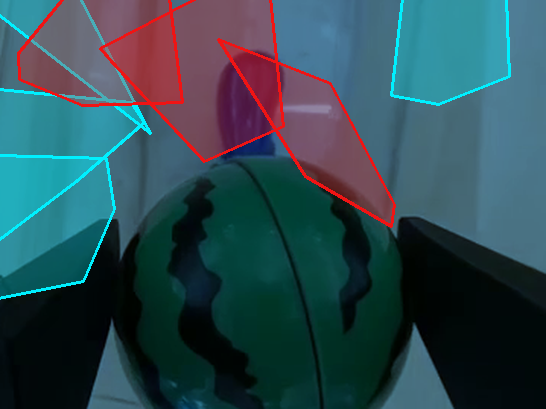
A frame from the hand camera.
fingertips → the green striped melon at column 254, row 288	3.2 cm
